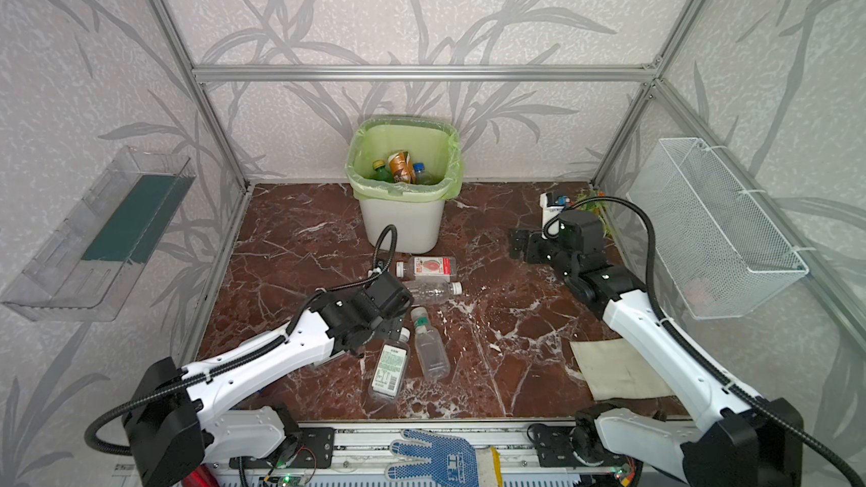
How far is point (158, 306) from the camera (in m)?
0.868
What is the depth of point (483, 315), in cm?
94.2
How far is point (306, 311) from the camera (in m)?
0.537
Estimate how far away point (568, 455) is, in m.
0.738
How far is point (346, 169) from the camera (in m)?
0.844
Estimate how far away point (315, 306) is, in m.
0.546
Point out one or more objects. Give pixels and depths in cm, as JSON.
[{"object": "green circuit board", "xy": [278, 480], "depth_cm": 71.8}, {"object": "blue dotted work glove", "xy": [472, 473], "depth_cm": 71.8}, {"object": "beige striped oven mitt", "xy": [602, 365], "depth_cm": 85.6}]
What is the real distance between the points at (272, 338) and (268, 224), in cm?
70.2
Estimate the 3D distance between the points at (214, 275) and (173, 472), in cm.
71.4
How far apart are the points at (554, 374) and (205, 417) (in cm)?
72.3
